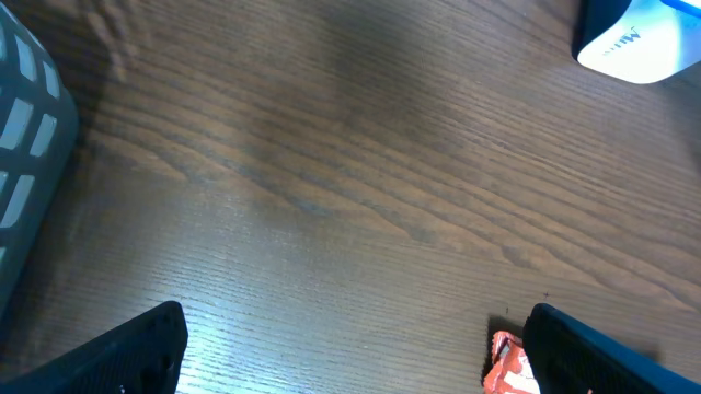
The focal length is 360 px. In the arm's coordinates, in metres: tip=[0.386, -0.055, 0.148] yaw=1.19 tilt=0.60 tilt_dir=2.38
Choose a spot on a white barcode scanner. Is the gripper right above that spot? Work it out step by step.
White barcode scanner: at (639, 45)
Going straight down, the gripper lands at: (296, 266)
Error right in the picture ≈ 0.259 m
Error up in the picture ≈ 0.173 m
Picture right, in the arm's axes = (cos(yaw), sin(yaw)) = (cos(1.19), sin(1.19)) = (0.372, 0.928)
Picture up, in the arm's axes = (-sin(yaw), cos(yaw)) = (-0.928, 0.372)
Move = error right × picture right + error up × picture up = 0.259 × (0.372, 0.928) + 0.173 × (-0.928, 0.372) = (-0.064, 0.305) m
Goal = tip + move = (0.386, -0.055) + (-0.064, 0.305) = (0.322, 0.250) m
Distance to move = √((-0.064)² + 0.305²) = 0.312 m
Lined up (within 0.02 m)? 0.312 ≥ 0.02, so no
